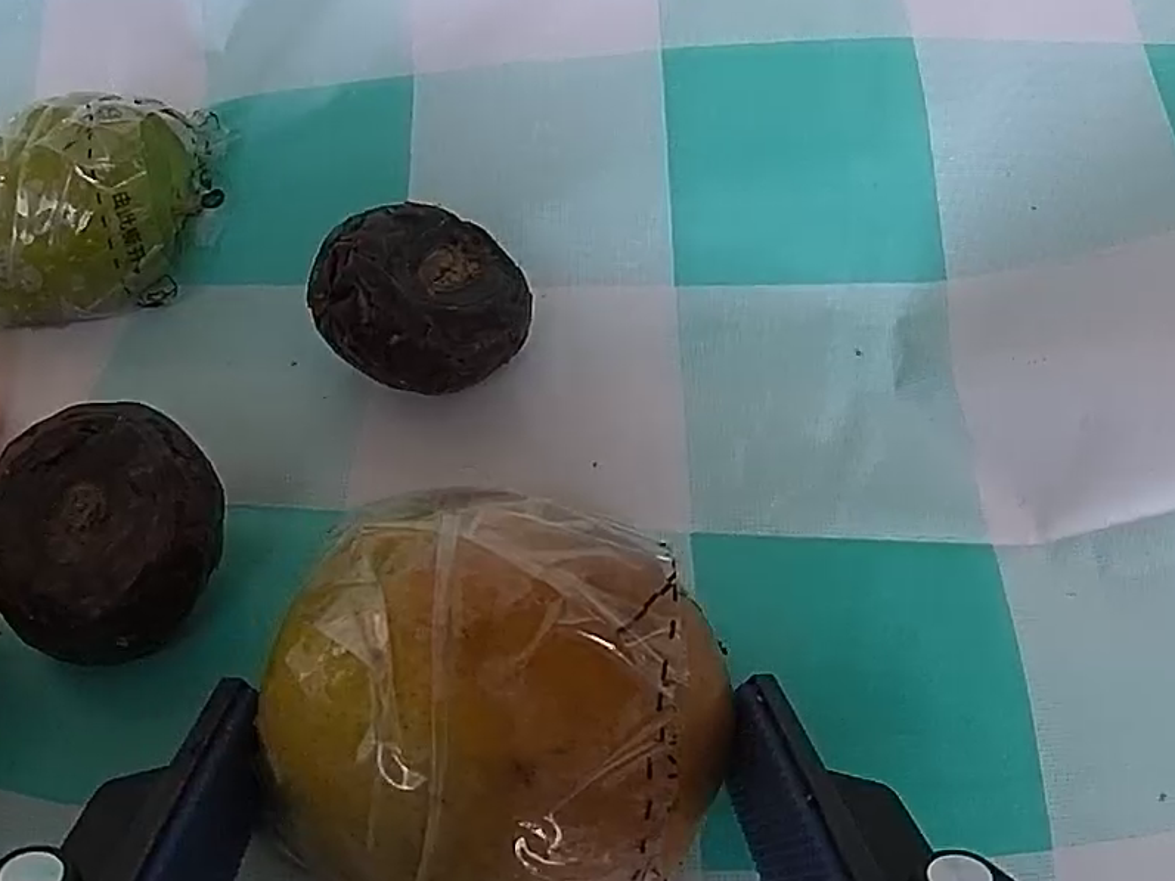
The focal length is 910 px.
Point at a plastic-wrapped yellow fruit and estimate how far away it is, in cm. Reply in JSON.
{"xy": [481, 704], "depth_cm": 9.6}
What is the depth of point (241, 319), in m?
0.179
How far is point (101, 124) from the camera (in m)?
0.166
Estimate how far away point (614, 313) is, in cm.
17.1
